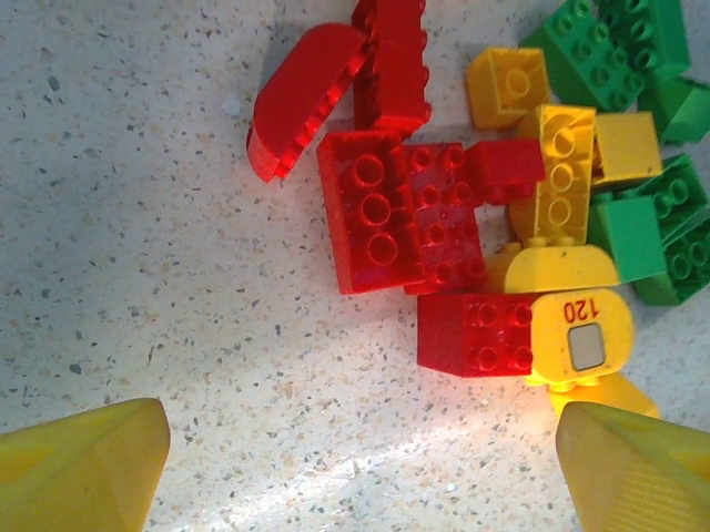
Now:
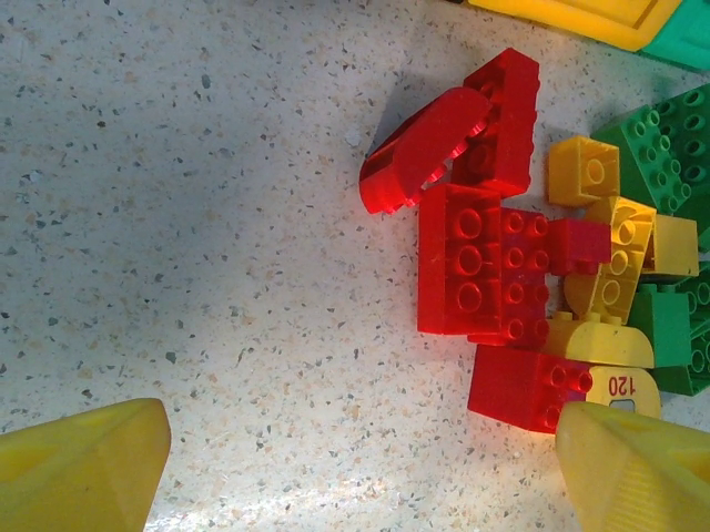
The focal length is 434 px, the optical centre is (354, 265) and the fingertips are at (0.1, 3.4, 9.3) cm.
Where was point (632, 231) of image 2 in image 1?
[572, 139]
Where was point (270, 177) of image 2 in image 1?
[146, 168]
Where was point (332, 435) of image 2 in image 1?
[266, 416]
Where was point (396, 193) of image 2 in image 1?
[268, 155]
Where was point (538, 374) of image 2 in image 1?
[466, 317]
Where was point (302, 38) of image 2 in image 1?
[152, 13]
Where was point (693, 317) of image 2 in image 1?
[667, 220]
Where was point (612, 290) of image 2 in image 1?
[561, 209]
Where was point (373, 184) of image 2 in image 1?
[252, 151]
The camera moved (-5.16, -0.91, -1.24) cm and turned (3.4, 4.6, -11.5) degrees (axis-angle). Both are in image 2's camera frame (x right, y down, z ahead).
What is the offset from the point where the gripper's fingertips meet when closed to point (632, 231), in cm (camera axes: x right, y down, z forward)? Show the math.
In image 1: (572, 139)
Lens distortion: small
Without the rotation = (572, 139) rotated by (-3.4, -4.6, 11.5) degrees = (545, 211)
Disparity in x = 545 - 632 = -87 px
Pixels from centre = 545 - 354 = 191 px
Depth = (focal length · move right - pixels from centre · move ahead) / disparity = (434 · (-5.16) - 191 · (-1.24)) / (-87) = (-2239.44 - (-236.84)) / (-87) = -2002.6 / (-87) = 23.0 cm
Right of the camera ≈ 14.9 cm
Down from the camera ≈ -1.8 cm
Offset = (right, down, depth) - fingertips = (14.9, -1.8, 23.0) - (0.1, 3.4, 9.3) = (14.8, -5.2, 13.7) cm
Would the fingertips close on that exact spot? no
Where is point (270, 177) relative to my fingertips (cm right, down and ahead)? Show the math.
In image 1: (146, 168)
Lens distortion: small
Without the rotation = (146, 168) rotated by (-3.4, -4.6, 11.5) degrees = (127, 147)
Disparity in x = 127 - 270 = -143 px
Pixels from centre = 127 - 354 = -227 px
Depth = (focal length · move right - pixels from centre · move ahead) / disparity = (434 · (-5.16) - (-227) · (-1.24)) / (-143) = (-2239.44 - 281.48) / (-143) = -2520.92 / (-143) = 17.6 cm
Right of the camera = (x - centre x) · depth / focal length = (270 - 354) · 17.6 / 434 = -3.4 cm
Down from the camera = (y - centre y) · depth / focal length = (177 - 265) · 17.6 / 434 = -3.6 cm
Offset = (right, down, depth) - fingertips = (-3.4, -3.6, 17.6) - (0.1, 3.4, 9.3) = (-3.5, -7.0, 8.3) cm
Would the fingertips close on that exact spot? no
